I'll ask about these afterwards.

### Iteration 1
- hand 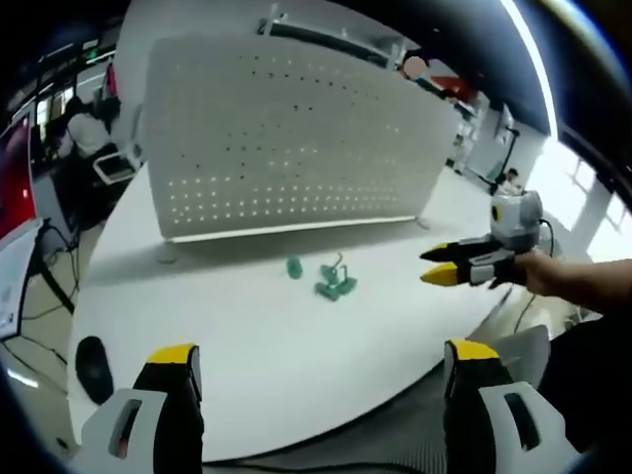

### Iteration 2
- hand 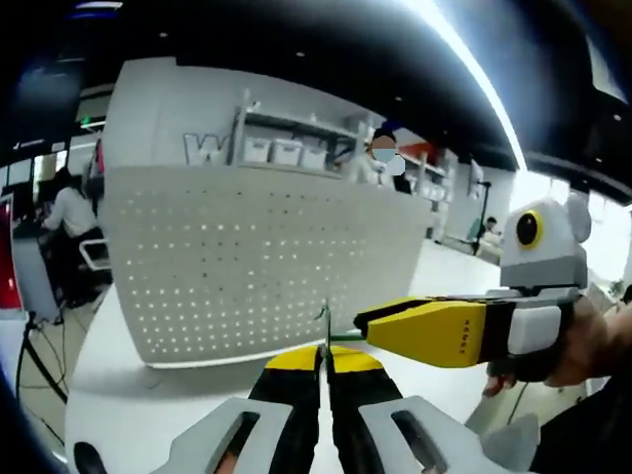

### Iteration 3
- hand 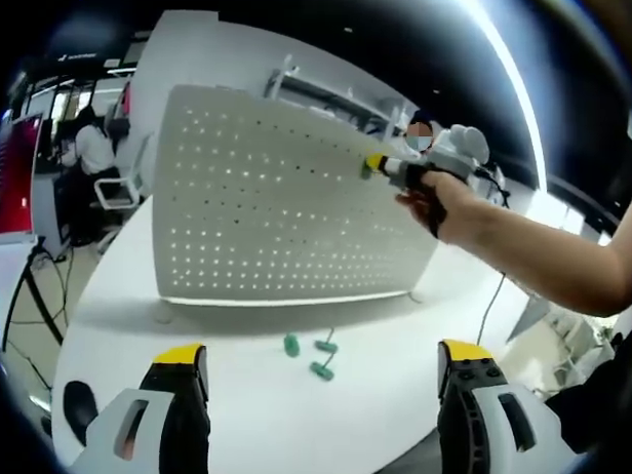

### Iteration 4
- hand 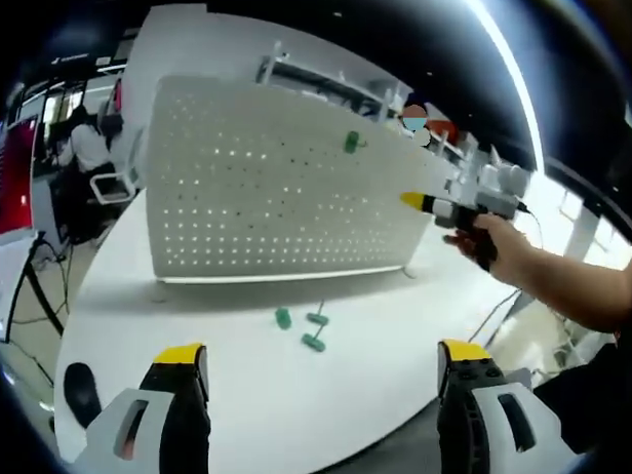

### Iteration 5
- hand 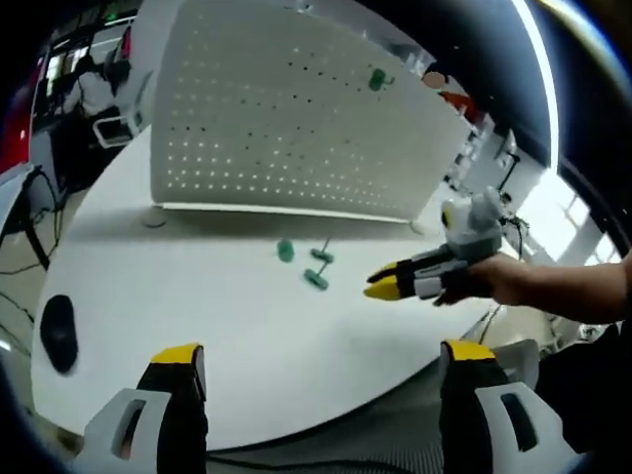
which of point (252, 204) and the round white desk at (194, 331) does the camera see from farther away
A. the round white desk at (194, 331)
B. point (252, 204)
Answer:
B. point (252, 204)
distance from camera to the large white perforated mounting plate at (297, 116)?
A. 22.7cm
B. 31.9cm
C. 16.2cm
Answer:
B. 31.9cm
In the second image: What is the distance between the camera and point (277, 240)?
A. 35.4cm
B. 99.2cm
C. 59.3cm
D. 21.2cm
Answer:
A. 35.4cm
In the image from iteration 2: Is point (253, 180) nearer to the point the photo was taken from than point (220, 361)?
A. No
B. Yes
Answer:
B. Yes
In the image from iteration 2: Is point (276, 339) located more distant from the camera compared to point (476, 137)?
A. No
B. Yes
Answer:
A. No
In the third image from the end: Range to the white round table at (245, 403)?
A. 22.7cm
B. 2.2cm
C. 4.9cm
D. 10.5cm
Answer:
A. 22.7cm
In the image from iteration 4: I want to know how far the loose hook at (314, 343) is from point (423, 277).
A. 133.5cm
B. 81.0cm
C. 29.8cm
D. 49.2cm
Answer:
D. 49.2cm
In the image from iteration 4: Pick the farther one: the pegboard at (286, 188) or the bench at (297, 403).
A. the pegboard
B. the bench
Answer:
A. the pegboard
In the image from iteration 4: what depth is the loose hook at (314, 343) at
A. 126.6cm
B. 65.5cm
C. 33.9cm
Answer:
C. 33.9cm
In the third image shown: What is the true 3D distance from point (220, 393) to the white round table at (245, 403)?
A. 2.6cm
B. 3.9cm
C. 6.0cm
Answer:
B. 3.9cm
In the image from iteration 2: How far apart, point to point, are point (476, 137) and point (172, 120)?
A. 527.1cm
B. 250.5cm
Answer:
A. 527.1cm
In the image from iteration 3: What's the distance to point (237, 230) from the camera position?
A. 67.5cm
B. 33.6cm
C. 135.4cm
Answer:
B. 33.6cm
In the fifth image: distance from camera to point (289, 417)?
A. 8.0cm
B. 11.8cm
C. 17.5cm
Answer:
C. 17.5cm
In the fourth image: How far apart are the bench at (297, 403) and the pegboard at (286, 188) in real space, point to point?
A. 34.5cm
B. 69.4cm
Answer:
A. 34.5cm
